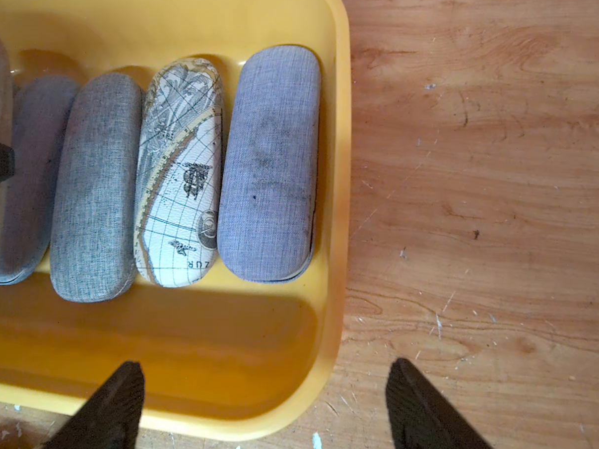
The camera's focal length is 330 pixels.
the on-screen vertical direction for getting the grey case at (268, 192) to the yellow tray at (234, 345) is down
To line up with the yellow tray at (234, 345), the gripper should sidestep left.
